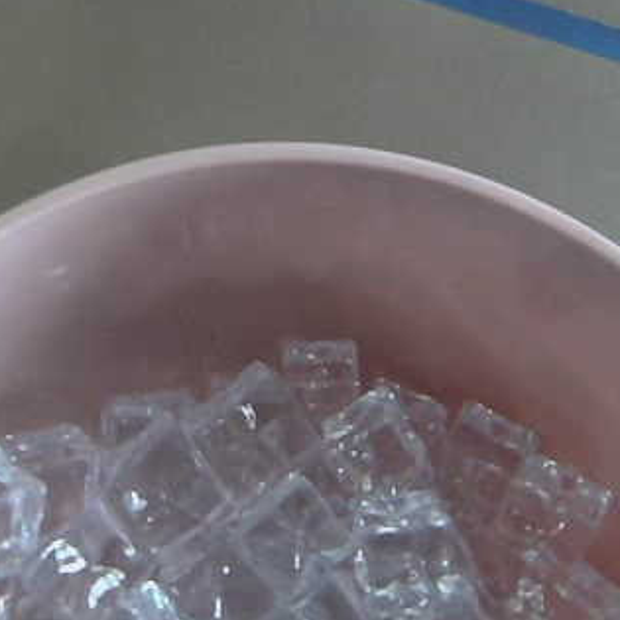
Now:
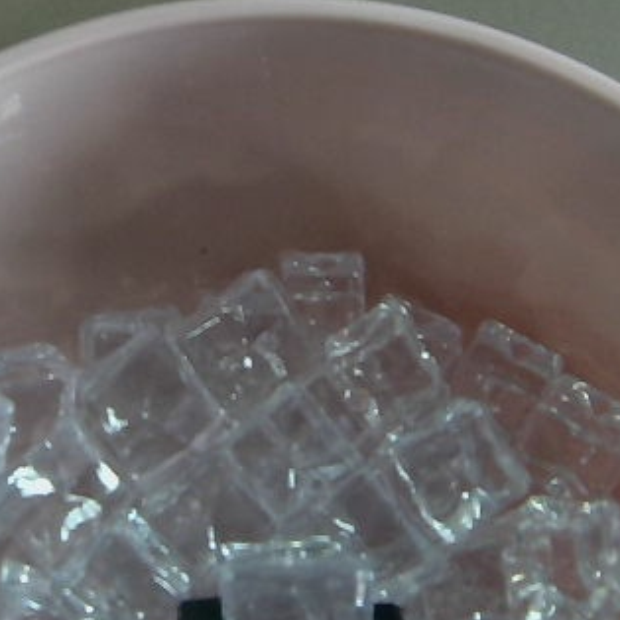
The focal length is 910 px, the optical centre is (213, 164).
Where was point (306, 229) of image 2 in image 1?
[303, 320]
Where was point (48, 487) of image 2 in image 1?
[81, 564]
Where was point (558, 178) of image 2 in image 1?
[520, 285]
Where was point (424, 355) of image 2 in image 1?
[410, 436]
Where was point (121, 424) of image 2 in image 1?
[142, 504]
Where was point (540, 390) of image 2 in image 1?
[516, 467]
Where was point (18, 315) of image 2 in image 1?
[47, 401]
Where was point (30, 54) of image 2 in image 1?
[65, 193]
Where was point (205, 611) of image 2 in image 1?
out of view
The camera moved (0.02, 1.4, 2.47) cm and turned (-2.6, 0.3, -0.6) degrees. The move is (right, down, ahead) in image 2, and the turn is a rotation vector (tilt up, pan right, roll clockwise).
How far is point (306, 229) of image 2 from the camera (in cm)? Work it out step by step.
Same point in image 1: (303, 320)
Lens distortion: small
With the camera's turn undone = (303, 320) rotated by (2.6, -0.3, 0.6) degrees = (296, 279)
Shift in y = 279 - 229 = 50 px
Pixels from centre = 279 - 164 = 115 px
Depth = (focal length * move down - pixels from centre * move ahead) / shift = (910 * 1.4 - 115 * 2.47) / 50 = (1274 - 284.05) / 50 = 989.95 / 50 = 19.8 cm
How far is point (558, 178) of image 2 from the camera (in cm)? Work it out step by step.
Same point in image 1: (520, 285)
Lens distortion: small
With the camera's turn undone = (520, 285) rotated by (2.6, -0.3, 0.6) degrees = (512, 246)
Shift in y = 246 - 178 = 68 px
Pixels from centre = 246 - 164 = 82 px
Depth = (focal length * move down - pixels from centre * move ahead) / shift = (910 * 1.4 - 82 * 2.47) / 68 = (1274 - 202.54) / 68 = 1071.46 / 68 = 15.8 cm
